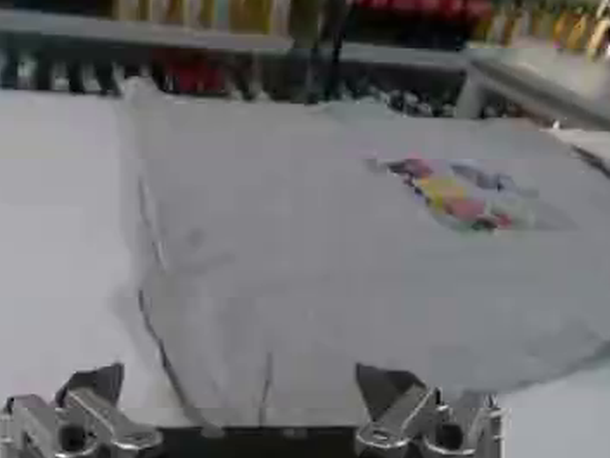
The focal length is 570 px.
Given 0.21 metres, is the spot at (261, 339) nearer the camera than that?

No.

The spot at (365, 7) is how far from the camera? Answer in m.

1.476

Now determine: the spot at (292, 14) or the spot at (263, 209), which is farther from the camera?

spot at (292, 14)

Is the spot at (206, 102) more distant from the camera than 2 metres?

No.

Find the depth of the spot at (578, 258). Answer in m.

0.501

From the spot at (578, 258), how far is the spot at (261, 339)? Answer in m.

0.304

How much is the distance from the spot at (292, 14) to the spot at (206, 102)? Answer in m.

0.844

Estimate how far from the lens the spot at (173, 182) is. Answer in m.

0.463

